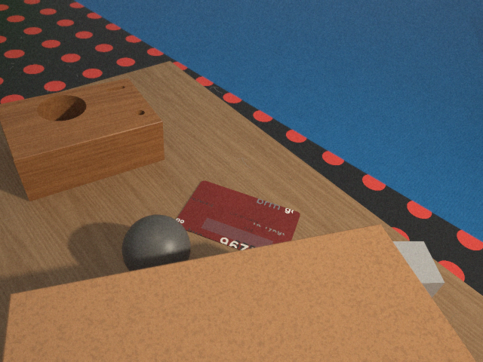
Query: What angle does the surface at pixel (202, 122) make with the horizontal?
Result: around 0°
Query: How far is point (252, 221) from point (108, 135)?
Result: around 12.7 centimeters
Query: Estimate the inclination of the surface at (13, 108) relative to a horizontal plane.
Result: around 0°
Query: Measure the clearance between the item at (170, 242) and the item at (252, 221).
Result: around 2.0 centimeters
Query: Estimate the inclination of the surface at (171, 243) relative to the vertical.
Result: around 51°
